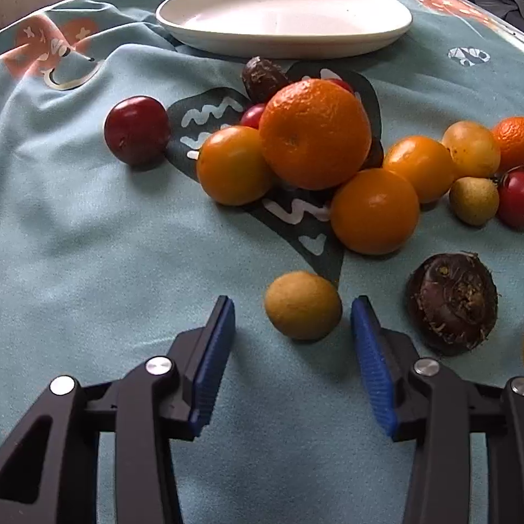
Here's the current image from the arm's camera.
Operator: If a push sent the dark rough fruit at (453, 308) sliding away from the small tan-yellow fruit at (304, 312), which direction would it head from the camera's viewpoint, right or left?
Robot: right
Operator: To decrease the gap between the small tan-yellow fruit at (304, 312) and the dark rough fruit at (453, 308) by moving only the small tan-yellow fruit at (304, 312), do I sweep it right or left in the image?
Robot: right
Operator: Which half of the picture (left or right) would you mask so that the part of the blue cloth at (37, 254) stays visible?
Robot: right
